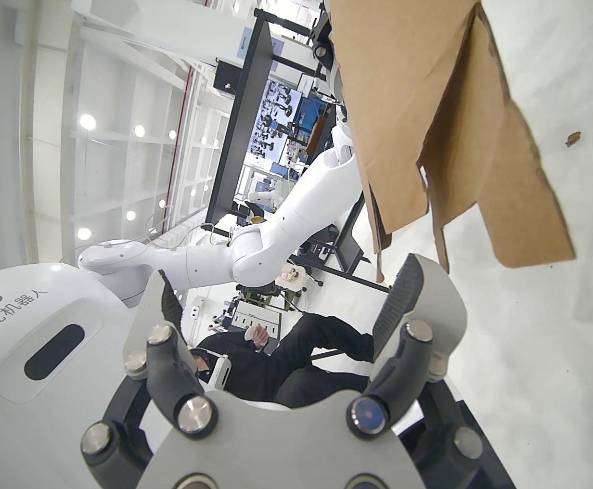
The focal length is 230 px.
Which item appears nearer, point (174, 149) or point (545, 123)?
point (545, 123)

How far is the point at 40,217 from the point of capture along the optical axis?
9.831 ft

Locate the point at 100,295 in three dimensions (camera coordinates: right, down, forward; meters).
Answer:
(-0.259, 0.068, 0.298)

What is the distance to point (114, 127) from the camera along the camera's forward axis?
3576 millimetres

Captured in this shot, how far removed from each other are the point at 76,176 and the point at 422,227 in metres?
4.51

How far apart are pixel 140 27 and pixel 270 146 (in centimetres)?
233.4

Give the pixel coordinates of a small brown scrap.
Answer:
(573, 137)

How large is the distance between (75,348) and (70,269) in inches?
5.06

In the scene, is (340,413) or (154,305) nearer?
(340,413)

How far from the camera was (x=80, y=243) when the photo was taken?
3.61 metres

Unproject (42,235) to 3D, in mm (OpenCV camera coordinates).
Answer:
(-3603, -120, 3086)

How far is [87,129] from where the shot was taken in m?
3.13

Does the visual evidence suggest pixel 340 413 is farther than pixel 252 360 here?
No

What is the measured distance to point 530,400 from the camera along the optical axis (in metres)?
0.16

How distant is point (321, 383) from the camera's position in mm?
793

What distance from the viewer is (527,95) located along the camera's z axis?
0.24 meters

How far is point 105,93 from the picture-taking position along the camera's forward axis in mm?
3209

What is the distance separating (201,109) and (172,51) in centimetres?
198.9
